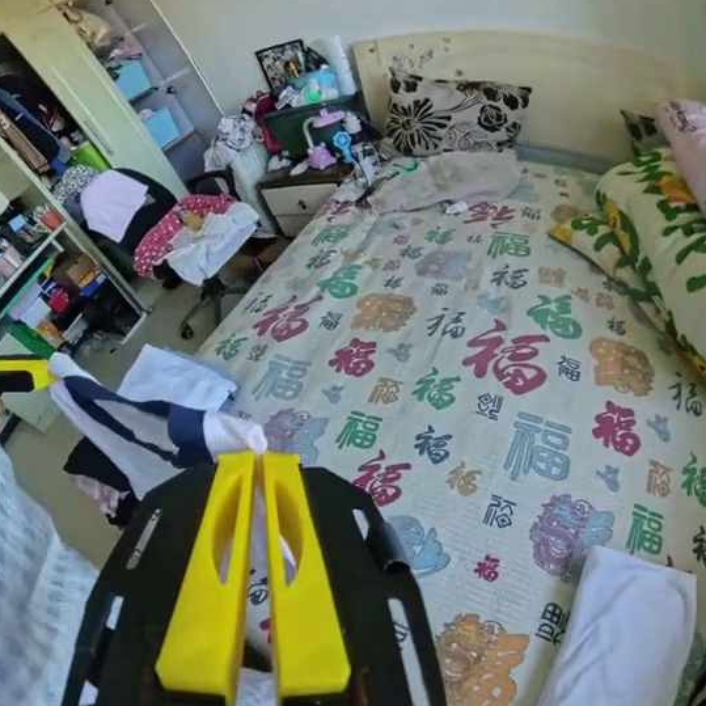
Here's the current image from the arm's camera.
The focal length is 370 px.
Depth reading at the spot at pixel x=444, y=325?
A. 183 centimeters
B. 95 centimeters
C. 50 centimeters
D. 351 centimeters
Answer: B. 95 centimeters
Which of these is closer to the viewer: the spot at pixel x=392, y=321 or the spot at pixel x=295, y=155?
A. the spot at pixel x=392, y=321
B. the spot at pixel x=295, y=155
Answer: A. the spot at pixel x=392, y=321
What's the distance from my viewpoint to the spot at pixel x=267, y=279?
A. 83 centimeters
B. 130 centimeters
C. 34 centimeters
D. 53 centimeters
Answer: B. 130 centimeters
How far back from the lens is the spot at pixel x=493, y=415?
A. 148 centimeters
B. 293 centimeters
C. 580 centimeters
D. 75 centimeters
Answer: D. 75 centimeters
